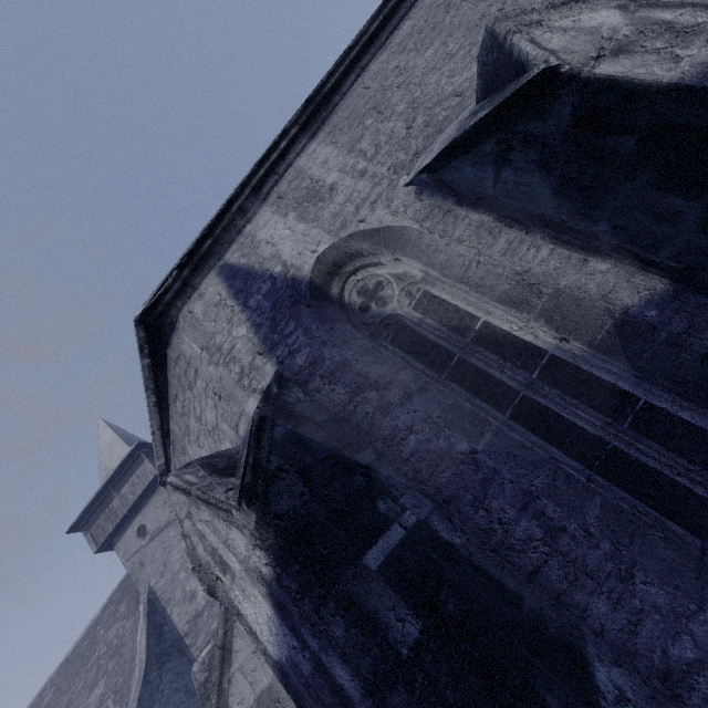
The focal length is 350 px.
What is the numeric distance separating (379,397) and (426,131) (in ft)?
8.99

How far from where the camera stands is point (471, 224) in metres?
3.07

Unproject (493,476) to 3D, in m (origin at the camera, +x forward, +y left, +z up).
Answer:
(2.41, -0.95, -0.83)

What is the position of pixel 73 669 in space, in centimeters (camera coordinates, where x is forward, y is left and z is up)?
(1369, 1084, -1221)

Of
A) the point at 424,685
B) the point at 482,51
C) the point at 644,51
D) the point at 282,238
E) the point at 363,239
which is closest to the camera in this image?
the point at 424,685

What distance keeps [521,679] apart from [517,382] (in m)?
1.82

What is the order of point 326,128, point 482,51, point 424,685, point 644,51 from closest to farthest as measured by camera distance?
point 424,685 → point 644,51 → point 482,51 → point 326,128

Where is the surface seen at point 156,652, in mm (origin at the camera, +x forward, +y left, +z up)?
(11016, 6145, -9277)

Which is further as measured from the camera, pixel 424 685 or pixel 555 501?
pixel 555 501

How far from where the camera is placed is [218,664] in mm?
3773

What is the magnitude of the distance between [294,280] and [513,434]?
2.41 metres

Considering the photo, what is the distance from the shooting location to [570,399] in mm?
2633

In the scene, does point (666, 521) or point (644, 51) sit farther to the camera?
point (666, 521)

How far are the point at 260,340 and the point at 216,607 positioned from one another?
41.4 ft

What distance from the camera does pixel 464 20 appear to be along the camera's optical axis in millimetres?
3867

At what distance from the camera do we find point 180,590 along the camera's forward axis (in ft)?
41.0

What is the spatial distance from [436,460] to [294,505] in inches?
44.2

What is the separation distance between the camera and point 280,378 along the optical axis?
3086mm

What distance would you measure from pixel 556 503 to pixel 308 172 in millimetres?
3896

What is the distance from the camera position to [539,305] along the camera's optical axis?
2.78 metres

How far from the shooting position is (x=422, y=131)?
3584 mm

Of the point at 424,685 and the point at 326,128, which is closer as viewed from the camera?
the point at 424,685

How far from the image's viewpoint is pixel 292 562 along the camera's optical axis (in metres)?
1.63
